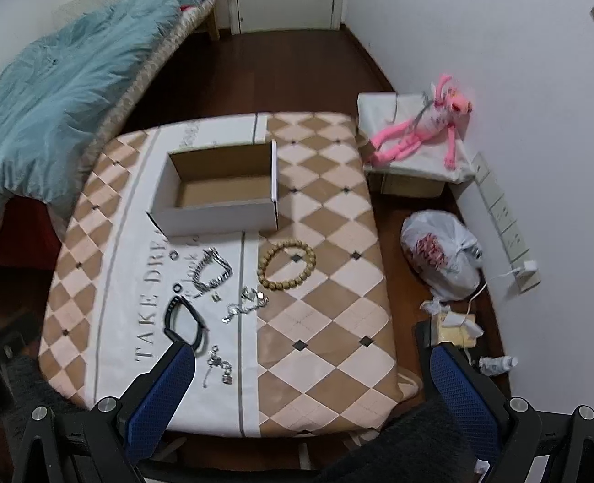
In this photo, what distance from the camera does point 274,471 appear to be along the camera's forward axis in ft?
0.974

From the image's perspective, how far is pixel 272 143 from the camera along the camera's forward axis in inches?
16.07

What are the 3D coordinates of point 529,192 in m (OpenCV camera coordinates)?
(0.590, -0.141, 0.534)

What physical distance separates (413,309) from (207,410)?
0.691 meters

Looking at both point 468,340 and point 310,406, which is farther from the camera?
point 468,340

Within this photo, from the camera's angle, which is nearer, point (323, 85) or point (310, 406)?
point (310, 406)

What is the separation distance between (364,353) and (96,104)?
2.698 ft

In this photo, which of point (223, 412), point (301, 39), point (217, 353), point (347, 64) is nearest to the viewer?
point (223, 412)

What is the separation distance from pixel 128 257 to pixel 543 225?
88.1 cm

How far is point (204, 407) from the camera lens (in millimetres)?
293

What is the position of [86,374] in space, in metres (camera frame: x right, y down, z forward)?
(-0.322, 0.189, 0.300)

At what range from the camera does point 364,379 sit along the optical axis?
310 mm

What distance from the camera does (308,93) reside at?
1.373 meters

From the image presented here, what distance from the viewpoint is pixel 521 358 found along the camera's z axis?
553 mm

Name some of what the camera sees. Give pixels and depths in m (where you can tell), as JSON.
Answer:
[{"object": "checkered tablecloth", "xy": [328, 282], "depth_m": 0.375}, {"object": "silver chain bracelet", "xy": [210, 272]}, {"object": "wooden bead bracelet", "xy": [286, 264]}, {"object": "empty white cardboard box", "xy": [221, 191], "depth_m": 0.453}, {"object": "black band", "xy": [184, 321]}, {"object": "white plastic bag", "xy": [442, 254], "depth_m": 0.685}]

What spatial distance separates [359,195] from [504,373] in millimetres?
716

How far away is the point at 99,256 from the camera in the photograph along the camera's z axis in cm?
39.7

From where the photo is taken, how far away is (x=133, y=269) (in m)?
0.385
